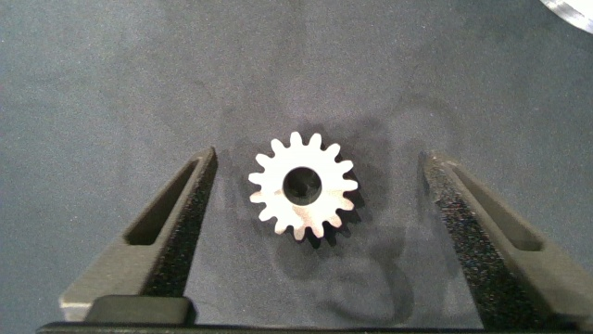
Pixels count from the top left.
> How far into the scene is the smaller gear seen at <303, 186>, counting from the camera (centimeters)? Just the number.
13.8
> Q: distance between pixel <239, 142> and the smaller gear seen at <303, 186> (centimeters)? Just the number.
3.6
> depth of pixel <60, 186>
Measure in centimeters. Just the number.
14.6
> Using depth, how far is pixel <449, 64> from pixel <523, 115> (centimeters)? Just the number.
4.1
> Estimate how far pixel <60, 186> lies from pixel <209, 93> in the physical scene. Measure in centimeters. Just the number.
8.7
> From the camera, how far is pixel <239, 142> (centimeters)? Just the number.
14.0
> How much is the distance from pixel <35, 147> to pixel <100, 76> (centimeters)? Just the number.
4.8
